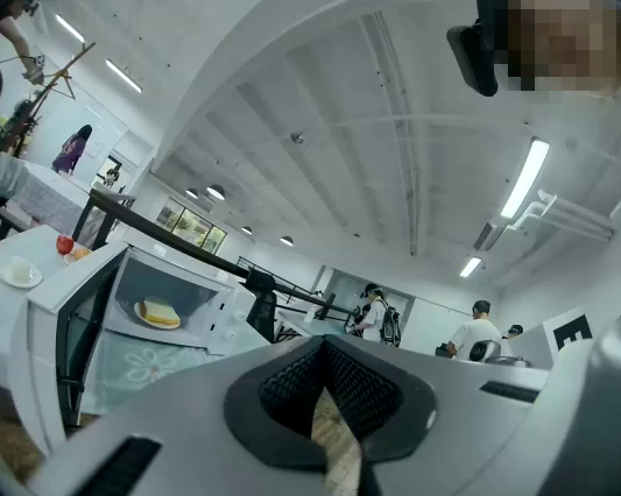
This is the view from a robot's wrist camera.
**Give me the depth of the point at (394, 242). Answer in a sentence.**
Seen from the camera, the point at (394, 242) lies at a depth of 524 cm.

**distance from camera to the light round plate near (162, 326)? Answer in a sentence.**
The light round plate near (162, 326) sits 40 cm from the camera.

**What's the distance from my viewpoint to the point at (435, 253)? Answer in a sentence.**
The point at (435, 253) is at a depth of 449 cm.

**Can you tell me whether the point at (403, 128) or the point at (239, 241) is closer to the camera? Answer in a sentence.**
Of the point at (403, 128) and the point at (239, 241), the one in front from the camera's view is the point at (403, 128).

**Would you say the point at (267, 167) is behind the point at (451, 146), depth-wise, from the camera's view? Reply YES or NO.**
YES

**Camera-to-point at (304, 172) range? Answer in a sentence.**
In camera coordinates, the point at (304, 172) has a depth of 384 cm.

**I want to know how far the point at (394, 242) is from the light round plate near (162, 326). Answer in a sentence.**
The real-world distance between the point at (394, 242) and the light round plate near (162, 326) is approximately 575 cm.

